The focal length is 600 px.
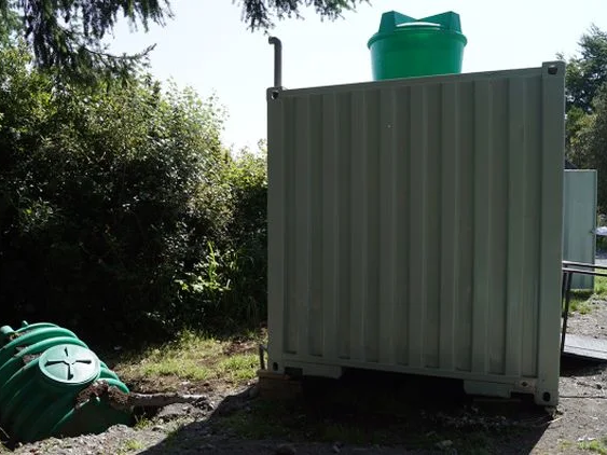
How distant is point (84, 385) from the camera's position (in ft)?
14.6

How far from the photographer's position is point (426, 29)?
14.6 ft

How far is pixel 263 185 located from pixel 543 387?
6362mm

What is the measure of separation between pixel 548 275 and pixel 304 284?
1587 mm

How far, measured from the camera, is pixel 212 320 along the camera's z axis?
25.5 feet

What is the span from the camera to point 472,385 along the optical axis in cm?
383

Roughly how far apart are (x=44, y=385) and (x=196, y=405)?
1148 millimetres

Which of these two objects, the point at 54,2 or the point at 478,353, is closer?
the point at 478,353

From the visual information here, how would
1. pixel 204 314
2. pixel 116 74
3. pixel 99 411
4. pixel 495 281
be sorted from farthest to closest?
pixel 204 314, pixel 116 74, pixel 99 411, pixel 495 281

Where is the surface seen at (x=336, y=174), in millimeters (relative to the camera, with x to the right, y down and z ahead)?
(228, -365, 4100)

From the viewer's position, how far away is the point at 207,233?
27.7ft

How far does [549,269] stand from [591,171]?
6.14 meters

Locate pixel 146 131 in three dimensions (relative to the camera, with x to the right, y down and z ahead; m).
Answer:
(-2.09, -1.28, 7.89)

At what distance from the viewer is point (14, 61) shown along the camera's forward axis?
7891mm

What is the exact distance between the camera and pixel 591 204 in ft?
29.4

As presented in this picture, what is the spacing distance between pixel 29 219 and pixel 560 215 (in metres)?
6.00

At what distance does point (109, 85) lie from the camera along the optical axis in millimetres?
6031

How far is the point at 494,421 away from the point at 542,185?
1.50 metres

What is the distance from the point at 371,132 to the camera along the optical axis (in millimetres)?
4019

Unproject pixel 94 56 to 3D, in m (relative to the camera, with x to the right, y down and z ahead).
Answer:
(-2.03, -1.66, 5.75)

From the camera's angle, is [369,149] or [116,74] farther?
[116,74]

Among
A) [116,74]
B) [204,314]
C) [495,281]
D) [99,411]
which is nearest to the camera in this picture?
[495,281]

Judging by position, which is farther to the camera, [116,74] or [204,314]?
[204,314]
